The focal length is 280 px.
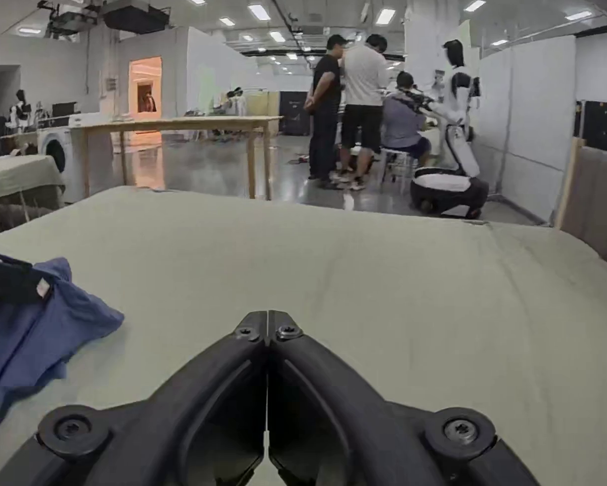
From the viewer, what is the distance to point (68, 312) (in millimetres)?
326

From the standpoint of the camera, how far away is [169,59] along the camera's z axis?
17.943 ft

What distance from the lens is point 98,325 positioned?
0.358 m

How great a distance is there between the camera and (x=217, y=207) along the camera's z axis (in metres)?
0.970

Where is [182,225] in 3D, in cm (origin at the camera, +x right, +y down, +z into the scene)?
(-36.6, -4.6, 80.1)

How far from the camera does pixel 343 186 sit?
3.004 metres

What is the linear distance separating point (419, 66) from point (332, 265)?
578.0 cm

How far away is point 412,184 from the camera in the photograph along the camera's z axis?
2480 mm

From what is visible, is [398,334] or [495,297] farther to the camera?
[495,297]

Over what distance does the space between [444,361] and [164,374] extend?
0.405 meters

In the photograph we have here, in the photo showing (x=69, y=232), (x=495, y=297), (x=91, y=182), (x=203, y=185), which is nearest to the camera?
(x=495, y=297)

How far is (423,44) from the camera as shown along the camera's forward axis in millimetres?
4404

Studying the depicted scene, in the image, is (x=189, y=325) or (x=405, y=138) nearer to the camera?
(x=189, y=325)

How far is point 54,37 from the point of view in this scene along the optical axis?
3.751 m

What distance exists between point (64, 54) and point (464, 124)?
27.835ft

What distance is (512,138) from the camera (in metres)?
2.485

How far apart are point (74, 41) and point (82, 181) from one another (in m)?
6.372

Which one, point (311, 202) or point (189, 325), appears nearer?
point (189, 325)

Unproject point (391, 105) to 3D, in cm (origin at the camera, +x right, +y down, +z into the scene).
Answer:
(93.0, -133.8, 253.8)

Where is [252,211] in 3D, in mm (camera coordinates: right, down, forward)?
(-174, -106, 948)

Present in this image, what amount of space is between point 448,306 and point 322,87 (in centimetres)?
258.5

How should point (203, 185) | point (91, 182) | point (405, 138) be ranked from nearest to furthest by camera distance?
1. point (91, 182)
2. point (405, 138)
3. point (203, 185)

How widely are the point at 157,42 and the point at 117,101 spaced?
2.074 metres
